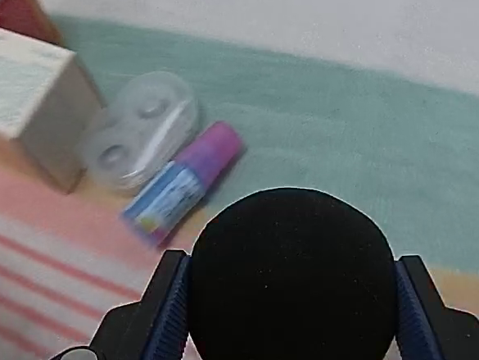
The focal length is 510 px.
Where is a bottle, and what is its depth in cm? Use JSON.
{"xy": [182, 184], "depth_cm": 19.1}
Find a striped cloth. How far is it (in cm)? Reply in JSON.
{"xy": [468, 95], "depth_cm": 22.7}
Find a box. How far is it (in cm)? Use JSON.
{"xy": [22, 95], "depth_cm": 17.4}
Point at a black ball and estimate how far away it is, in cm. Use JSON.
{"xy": [291, 276], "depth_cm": 11.3}
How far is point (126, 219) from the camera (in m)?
0.184
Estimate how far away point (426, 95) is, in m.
0.228
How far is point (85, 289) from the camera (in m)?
0.186
